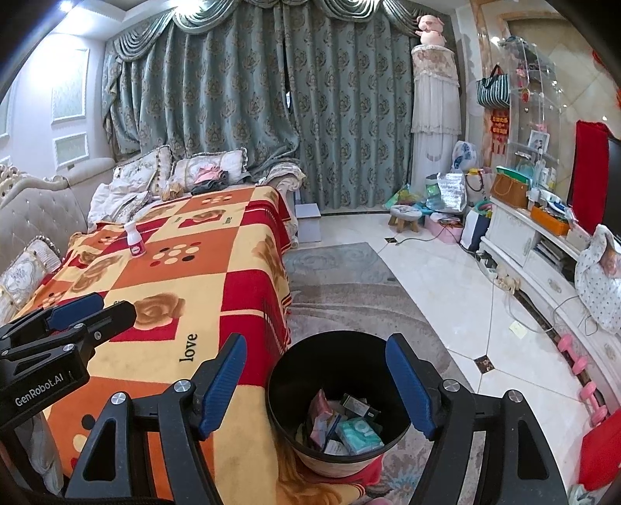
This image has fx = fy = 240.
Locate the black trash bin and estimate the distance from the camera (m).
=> (337, 396), 0.42 metres
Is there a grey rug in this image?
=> yes
